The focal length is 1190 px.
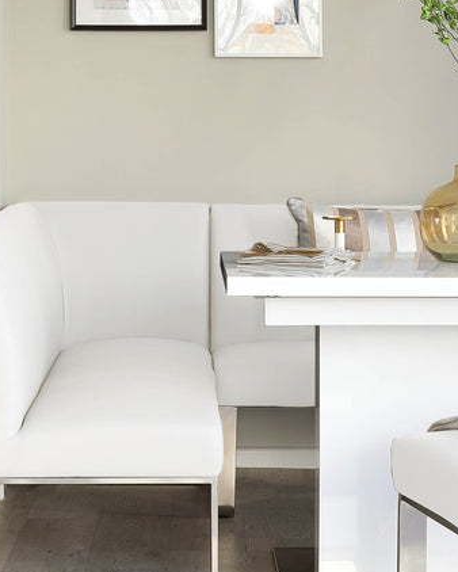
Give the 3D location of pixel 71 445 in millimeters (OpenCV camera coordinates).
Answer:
(-353, 356, 2667)

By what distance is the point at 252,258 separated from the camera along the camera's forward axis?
2.73 metres

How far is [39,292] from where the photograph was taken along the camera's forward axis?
3388 millimetres

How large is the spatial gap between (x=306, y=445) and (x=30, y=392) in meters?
1.52

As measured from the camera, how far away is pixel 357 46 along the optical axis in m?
4.14

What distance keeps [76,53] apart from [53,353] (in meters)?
1.12

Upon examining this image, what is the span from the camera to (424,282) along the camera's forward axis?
2505mm

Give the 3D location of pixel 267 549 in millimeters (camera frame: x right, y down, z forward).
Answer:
(106, 722, 3241)

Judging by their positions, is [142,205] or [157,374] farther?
[142,205]

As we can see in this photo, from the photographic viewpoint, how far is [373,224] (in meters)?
3.75

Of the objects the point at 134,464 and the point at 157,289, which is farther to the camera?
the point at 157,289

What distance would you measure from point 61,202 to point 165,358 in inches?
34.7

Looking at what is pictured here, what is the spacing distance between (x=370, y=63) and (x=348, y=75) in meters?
0.09

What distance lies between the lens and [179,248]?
4.01 metres

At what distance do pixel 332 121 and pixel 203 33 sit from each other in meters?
0.54

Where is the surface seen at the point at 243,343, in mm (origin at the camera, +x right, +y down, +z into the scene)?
(45, 182, 3763)

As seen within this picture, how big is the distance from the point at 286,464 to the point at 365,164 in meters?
1.09

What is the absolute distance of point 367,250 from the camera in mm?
3680

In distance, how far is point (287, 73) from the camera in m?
4.15

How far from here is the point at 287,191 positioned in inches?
165
